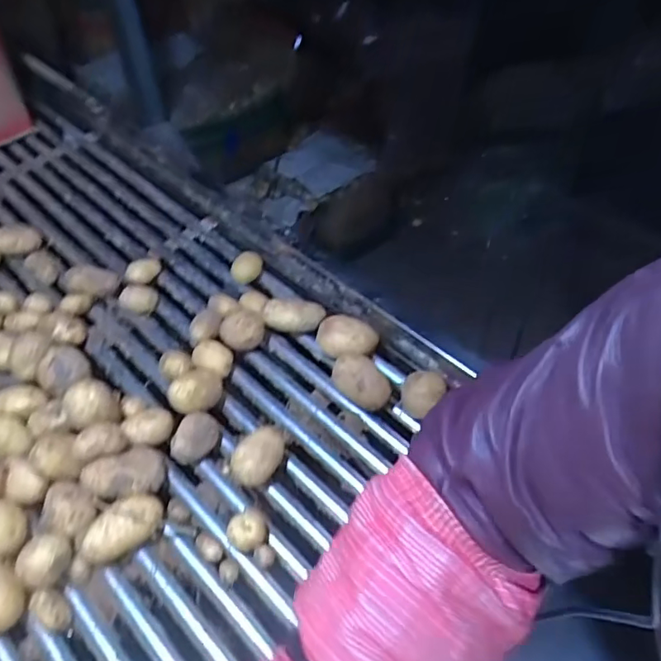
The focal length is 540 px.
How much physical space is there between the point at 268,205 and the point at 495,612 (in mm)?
1415

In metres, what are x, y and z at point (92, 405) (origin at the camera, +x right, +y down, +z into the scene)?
(-0.224, 0.070, 0.506)

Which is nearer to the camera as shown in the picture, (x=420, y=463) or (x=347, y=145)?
(x=420, y=463)

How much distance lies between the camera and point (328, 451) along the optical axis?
0.56m

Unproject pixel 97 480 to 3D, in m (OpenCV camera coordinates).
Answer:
(-0.213, 0.137, 0.492)

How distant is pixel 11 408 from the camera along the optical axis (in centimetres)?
54.8

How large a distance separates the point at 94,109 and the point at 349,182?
96.2 cm

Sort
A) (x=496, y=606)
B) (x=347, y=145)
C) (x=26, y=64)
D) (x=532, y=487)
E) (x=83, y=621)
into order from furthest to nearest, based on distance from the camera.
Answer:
(x=347, y=145) > (x=26, y=64) > (x=83, y=621) > (x=496, y=606) > (x=532, y=487)

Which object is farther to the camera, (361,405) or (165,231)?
(165,231)

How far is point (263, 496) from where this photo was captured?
0.52 meters

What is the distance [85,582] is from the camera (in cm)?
47.3

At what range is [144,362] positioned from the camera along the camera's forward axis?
630 millimetres

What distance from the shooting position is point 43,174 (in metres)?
0.84

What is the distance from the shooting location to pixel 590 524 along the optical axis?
0.26 m

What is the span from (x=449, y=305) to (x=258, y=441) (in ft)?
4.92

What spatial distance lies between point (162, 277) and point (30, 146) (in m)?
0.40

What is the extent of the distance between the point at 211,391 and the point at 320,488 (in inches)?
5.94

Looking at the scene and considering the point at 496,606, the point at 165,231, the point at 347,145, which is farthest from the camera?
the point at 347,145

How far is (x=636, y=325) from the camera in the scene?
22.4cm

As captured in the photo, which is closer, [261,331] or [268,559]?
[268,559]

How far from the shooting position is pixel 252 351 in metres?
0.63

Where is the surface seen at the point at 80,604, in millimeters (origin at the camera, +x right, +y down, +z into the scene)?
(-213, 233, 459)

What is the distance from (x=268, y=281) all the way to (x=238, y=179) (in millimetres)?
1083
